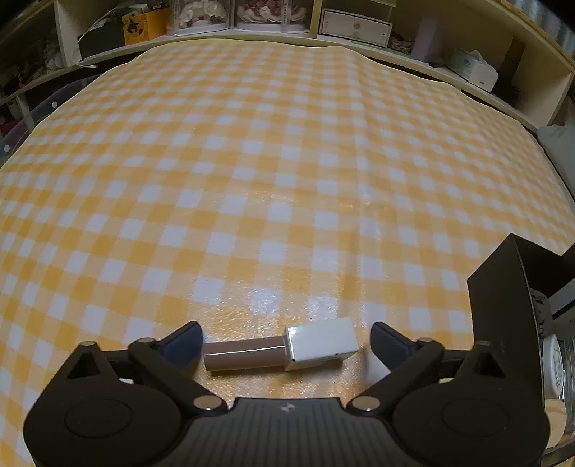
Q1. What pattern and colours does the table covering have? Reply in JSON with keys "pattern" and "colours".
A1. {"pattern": "checked", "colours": ["yellow", "white"]}

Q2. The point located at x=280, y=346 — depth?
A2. 14.1 cm

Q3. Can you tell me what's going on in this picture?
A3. A black gripper is at a small silver and white cylindrical object on a covered table, with a box of items to the right and shelves of things in the background.

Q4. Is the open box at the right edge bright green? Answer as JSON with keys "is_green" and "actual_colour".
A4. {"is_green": false, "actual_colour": "black"}

